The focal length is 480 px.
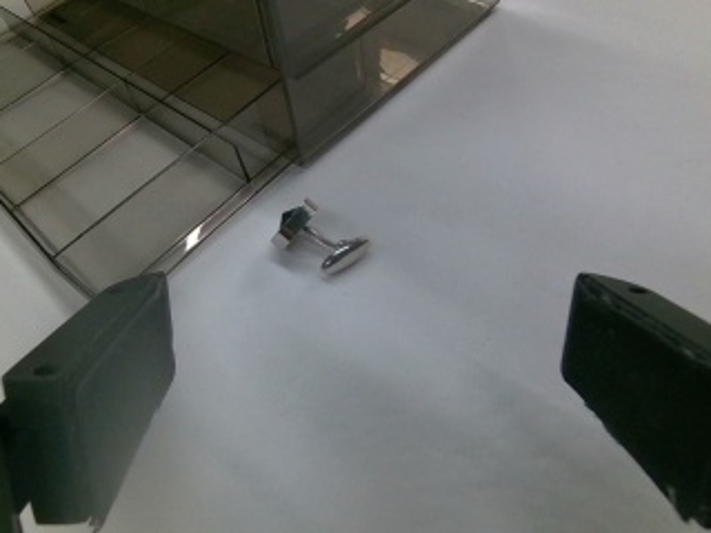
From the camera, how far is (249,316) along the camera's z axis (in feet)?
0.47

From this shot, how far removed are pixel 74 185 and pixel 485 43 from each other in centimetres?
18.0

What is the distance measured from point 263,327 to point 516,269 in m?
0.07

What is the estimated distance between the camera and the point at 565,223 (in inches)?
5.96

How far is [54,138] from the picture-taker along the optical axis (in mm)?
202

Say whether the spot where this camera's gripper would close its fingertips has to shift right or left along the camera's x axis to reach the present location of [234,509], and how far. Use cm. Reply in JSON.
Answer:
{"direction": "left", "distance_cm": 3.0}

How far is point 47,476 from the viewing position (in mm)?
59

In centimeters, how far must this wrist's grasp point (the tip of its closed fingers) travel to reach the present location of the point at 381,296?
3.0

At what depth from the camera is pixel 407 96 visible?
195 mm

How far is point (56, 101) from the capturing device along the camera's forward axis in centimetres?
21.9

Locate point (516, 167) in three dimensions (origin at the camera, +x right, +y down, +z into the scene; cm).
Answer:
(5.4, -3.3, 16.7)

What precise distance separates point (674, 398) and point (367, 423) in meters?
0.07

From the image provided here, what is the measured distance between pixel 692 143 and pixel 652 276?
0.06m

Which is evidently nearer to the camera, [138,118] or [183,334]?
[183,334]

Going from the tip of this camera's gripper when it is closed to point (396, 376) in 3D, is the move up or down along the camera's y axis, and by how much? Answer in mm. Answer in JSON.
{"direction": "down", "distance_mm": 22}

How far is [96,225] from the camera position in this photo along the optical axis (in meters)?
0.17

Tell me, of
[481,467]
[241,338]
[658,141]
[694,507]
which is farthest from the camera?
[658,141]

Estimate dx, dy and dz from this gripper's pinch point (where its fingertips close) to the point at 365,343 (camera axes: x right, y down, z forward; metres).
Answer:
(0.001, 0.015, 0.021)

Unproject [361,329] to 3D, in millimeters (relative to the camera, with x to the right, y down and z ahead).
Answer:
(1, 18, 136)

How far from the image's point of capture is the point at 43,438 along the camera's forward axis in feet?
0.19

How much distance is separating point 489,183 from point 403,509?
10.5cm

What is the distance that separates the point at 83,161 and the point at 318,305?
0.410ft

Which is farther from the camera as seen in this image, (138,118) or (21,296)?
(138,118)

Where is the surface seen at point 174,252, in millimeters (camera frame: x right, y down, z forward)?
(-61, -5, 158)

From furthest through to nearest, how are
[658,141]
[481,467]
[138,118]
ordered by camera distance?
1. [138,118]
2. [658,141]
3. [481,467]

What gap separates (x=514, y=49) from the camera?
206 millimetres

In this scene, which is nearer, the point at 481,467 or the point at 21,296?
the point at 481,467
